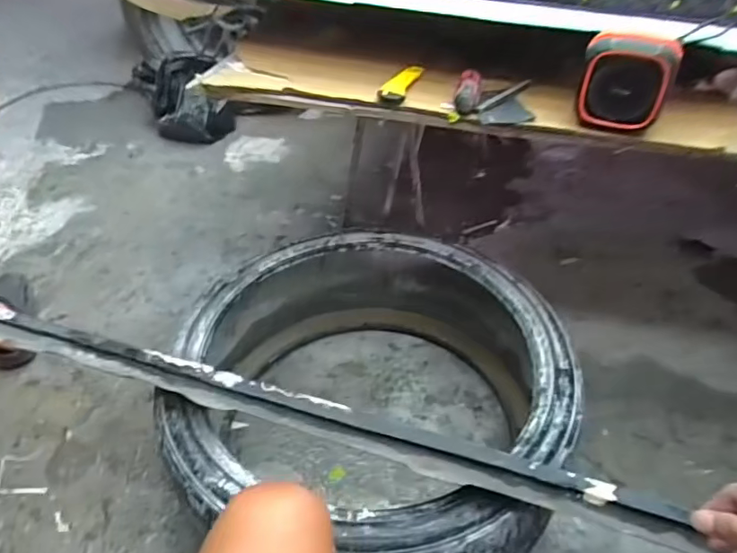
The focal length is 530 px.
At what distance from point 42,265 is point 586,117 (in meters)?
1.275

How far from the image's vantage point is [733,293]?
3.618 ft

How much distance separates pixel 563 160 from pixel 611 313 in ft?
2.056

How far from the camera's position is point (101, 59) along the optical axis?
245.7cm

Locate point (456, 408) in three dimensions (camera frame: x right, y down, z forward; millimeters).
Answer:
(166, 251, 995)

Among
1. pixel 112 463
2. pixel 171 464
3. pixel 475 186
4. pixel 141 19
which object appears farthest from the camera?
pixel 141 19

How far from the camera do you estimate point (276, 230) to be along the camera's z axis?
141.1 centimetres

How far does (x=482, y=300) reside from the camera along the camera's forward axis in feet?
3.493

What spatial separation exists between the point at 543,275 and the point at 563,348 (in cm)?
64.9

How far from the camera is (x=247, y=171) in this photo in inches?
64.83

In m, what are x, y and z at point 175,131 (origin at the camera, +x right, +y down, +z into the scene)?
(-0.631, -0.474, 1.720)

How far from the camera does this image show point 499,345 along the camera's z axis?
104.1 centimetres

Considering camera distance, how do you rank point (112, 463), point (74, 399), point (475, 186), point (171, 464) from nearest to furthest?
1. point (171, 464)
2. point (112, 463)
3. point (74, 399)
4. point (475, 186)

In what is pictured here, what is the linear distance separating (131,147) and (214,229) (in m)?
0.587

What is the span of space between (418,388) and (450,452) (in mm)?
375

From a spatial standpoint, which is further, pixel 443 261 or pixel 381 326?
pixel 381 326

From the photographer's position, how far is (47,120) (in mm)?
1879

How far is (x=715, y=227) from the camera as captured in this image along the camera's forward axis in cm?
120.2

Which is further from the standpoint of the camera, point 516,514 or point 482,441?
point 482,441

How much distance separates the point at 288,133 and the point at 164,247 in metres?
0.696

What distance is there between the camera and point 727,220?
117.5 centimetres

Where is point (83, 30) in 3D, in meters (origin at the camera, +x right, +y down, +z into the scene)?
(-1.282, -1.110, 2.368)
